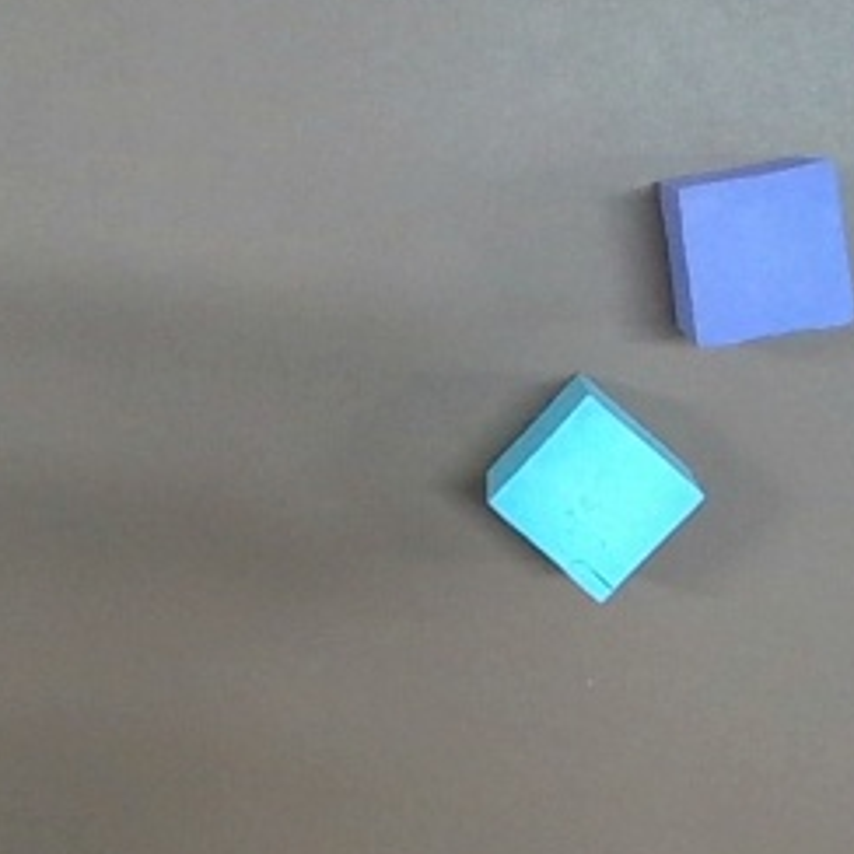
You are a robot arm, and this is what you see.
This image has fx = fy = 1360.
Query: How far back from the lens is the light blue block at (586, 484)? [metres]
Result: 0.52 m
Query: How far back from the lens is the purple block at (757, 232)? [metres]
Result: 0.50 m
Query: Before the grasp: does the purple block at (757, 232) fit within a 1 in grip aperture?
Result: No
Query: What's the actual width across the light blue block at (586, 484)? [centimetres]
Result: 7 cm
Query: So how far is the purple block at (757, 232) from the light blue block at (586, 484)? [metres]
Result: 0.11 m
